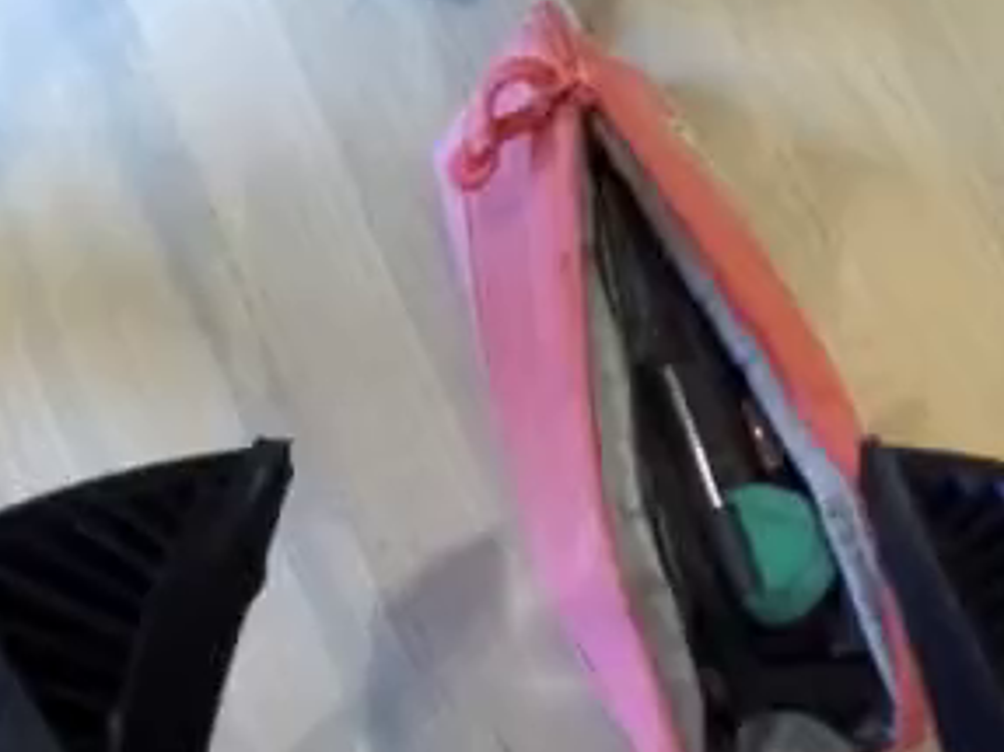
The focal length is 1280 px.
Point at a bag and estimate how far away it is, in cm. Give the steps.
Pixel: (673, 414)
Edge pixels: (502, 438), (828, 357)
Apparent size = √((828 - 502)² + (438 - 357)²) = 336 px
True size ≈ 9.0 cm
Distance from the camera = focal length · true size / apparent size = 1280 · 9.0 / 336 = 34.3 cm
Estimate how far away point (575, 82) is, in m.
0.327
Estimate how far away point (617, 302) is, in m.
0.348
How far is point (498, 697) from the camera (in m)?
0.402
